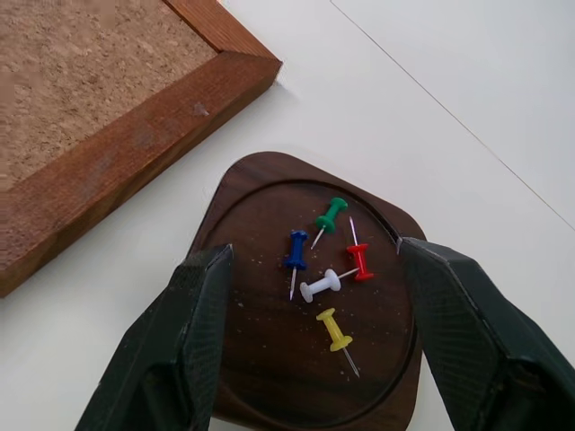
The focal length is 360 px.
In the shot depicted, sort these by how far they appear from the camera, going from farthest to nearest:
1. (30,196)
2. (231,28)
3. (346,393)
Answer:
(231,28), (346,393), (30,196)

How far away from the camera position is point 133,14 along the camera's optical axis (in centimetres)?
13.8

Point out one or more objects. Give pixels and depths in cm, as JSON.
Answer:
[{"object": "tray", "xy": [270, 360], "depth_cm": 11.6}, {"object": "pushpins", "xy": [330, 283], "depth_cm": 12.8}]

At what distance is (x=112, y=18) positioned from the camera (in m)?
0.133

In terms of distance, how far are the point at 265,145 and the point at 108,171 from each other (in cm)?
6.5

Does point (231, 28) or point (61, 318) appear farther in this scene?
point (231, 28)

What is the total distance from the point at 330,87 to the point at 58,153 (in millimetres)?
123

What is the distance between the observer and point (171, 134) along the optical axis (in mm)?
122

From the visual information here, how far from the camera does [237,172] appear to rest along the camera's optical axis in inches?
5.19

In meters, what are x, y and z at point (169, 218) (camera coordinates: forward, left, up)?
(0.126, 0.040, -0.001)

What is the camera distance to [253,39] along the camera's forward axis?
15.3 centimetres

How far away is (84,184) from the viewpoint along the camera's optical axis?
0.349ft

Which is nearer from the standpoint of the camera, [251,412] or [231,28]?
[251,412]

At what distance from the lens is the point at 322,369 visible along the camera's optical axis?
121mm

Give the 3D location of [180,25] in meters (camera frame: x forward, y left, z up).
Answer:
(0.144, 0.042, 0.078)

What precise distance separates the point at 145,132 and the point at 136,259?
0.140 ft

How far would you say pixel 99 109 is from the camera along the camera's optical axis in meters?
0.119
